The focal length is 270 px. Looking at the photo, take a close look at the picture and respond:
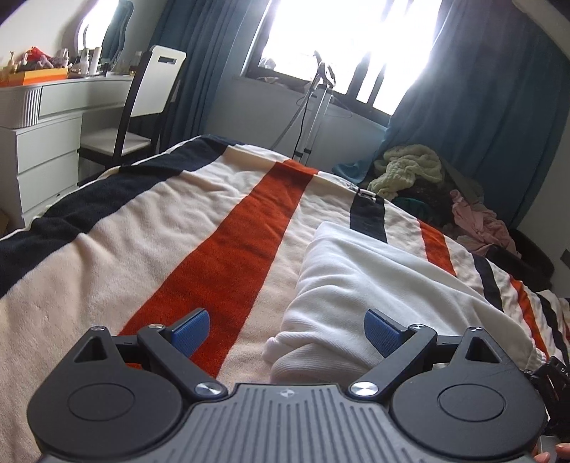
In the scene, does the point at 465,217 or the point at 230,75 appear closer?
the point at 465,217

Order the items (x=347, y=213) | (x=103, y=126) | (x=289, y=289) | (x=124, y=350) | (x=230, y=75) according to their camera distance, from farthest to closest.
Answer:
(x=230, y=75)
(x=103, y=126)
(x=347, y=213)
(x=289, y=289)
(x=124, y=350)

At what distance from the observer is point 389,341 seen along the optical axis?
112 mm

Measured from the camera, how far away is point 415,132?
143.7 centimetres

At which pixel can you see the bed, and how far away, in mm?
(107, 271), 212 mm

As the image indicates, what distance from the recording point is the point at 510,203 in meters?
1.527

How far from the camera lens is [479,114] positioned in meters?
1.282

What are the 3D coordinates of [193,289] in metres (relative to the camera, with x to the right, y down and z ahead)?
(-0.093, 0.040, 0.248)

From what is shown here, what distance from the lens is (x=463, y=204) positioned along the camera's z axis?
1.252 metres

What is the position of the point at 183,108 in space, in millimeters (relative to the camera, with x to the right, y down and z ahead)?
(-712, -946, 1522)

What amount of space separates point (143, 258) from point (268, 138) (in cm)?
160.4

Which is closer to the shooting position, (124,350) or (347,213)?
(124,350)

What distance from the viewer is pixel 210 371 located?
19.3 cm

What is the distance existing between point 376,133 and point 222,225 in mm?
1565

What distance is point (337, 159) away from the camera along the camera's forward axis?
166.8cm

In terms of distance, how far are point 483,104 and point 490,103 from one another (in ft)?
0.218

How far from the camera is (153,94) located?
1.019m

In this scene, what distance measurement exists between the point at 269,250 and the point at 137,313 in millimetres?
200
